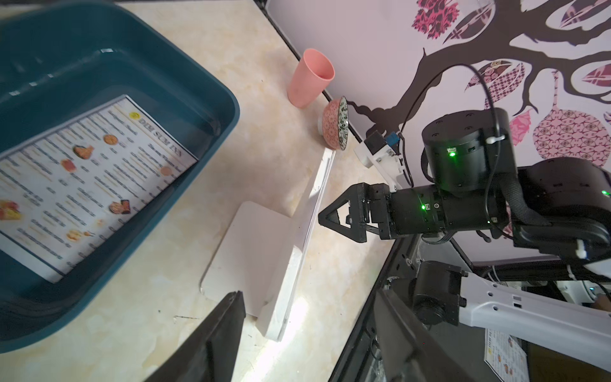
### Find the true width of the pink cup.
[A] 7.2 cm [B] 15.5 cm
[A] 7.2 cm

